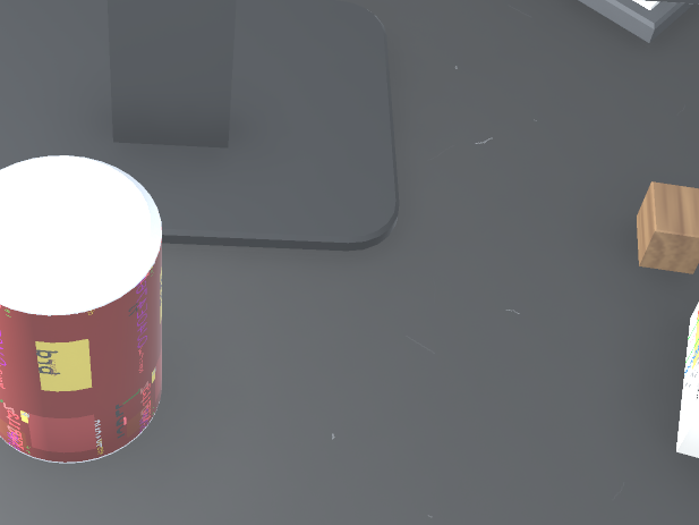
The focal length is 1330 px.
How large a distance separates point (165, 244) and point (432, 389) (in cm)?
14.1

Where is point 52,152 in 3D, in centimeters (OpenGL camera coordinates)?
(-14.1, 5.2, -63.1)

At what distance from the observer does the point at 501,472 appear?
1.841ft

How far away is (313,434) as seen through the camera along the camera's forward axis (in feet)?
1.845

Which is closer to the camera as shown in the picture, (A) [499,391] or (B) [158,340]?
(B) [158,340]

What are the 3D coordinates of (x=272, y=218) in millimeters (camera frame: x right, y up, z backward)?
(-36, 21, -621)

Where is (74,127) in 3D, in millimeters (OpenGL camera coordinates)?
(-133, 65, -643)

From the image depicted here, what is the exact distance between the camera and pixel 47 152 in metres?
0.631

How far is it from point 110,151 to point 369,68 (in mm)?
145

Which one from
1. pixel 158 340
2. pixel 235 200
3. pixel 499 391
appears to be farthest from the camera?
pixel 235 200

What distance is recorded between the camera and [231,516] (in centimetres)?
53.5

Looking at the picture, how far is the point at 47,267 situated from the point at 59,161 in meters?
0.050

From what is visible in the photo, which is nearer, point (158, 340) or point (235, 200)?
point (158, 340)

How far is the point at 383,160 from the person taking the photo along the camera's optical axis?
65.2cm

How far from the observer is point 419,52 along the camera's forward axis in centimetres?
71.8

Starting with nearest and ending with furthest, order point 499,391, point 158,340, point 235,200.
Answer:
point 158,340 → point 499,391 → point 235,200

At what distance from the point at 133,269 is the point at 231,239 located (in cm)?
14.8

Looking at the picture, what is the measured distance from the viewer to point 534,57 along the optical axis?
726mm

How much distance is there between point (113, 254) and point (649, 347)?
0.265m

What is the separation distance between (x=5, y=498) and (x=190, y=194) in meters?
0.170

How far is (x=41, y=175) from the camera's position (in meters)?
0.491

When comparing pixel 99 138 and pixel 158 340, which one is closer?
pixel 158 340

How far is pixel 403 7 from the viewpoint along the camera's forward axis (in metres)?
0.740
